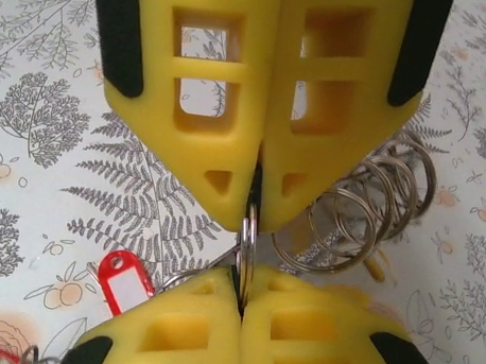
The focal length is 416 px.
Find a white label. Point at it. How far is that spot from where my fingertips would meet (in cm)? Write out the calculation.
Where the fingertips would meet: at (239, 288), depth ≈ 9.3 cm
White label: at (120, 279), depth ≈ 20.9 cm
Forward = object depth - fingertip depth = 20.9 - 9.3 = 11.6 cm
Right of the fingertips ≈ -5.9 cm
Down from the fingertips ≈ 4.0 cm
Distance = sqrt(forward^2 + right^2 + down^2) = sqrt(11.6^2 + (-5.9)^2 + 4.0^2) = 13.6 cm
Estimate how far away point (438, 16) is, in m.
0.063
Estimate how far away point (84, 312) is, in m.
0.197
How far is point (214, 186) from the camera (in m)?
0.075
